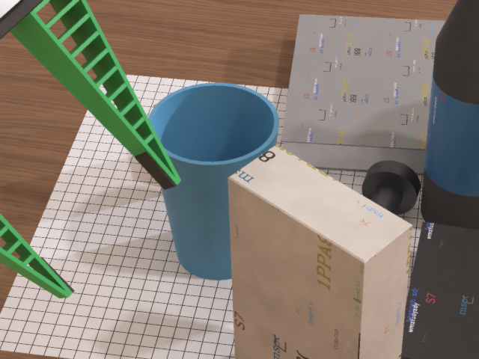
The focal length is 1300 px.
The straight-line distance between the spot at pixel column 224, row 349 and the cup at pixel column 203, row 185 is 0.104 m.
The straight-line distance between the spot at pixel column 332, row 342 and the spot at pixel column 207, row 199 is 0.140 m.
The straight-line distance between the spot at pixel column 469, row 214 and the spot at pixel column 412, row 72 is 0.158 m.
